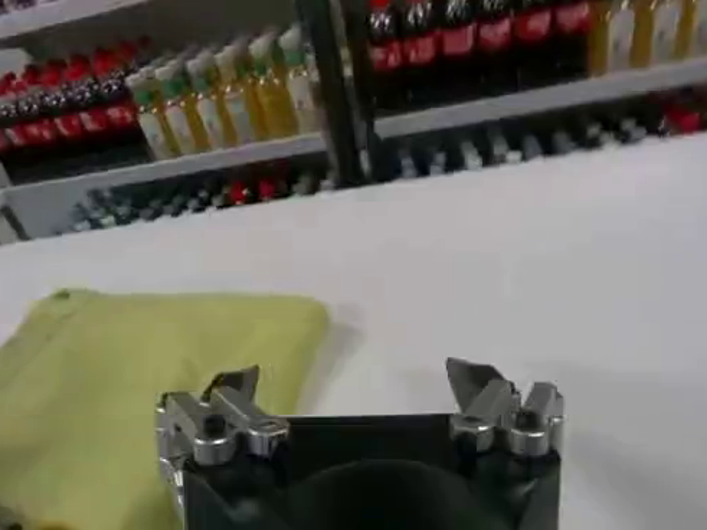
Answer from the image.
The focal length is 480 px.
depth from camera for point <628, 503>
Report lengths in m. 0.204 metres
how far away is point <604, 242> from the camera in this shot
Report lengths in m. 0.372 metres
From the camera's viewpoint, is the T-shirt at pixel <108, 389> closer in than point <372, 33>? Yes
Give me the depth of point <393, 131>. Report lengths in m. 1.002 metres
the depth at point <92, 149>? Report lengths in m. 1.131 metres
